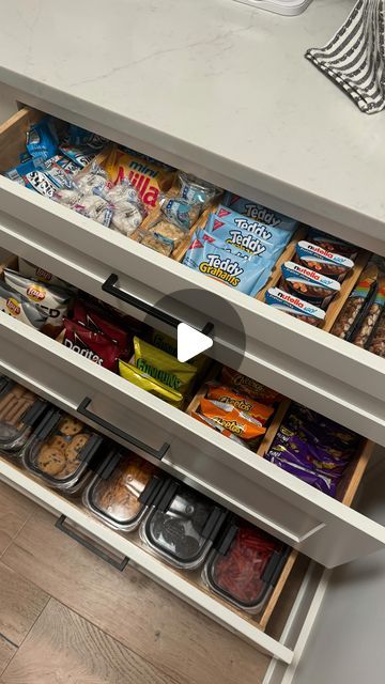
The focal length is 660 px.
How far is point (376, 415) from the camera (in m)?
0.942
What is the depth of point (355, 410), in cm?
95.2
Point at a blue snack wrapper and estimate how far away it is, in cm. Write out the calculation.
Location: (259, 212)
Endpoints: (225, 198), (296, 227)
Size in pixels = √((296 - 225)² + (227 - 198)²) = 77 px
Actual size ≈ 12.7 cm
Distance from the camera = focal length · actual size / size in pixels = 660 · 12.7 / 77 = 108.9 cm
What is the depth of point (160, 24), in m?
1.063
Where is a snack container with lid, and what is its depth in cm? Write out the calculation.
Location: (245, 564)
Endpoints: (239, 607), (249, 524)
Size in pixels = √((249 - 239)² + (607 - 524)²) = 84 px
Actual size ≈ 15.7 cm
Distance from the camera = focal length · actual size / size in pixels = 660 · 15.7 / 84 = 123.4 cm
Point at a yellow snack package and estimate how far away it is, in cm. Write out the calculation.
Location: (138, 174)
Endpoints: (107, 157), (166, 189)
Size in pixels = √((166 - 107)² + (189 - 157)²) = 67 px
Actual size ≈ 11.8 cm
Distance from the camera = focal length · actual size / size in pixels = 660 · 11.8 / 67 = 116.2 cm
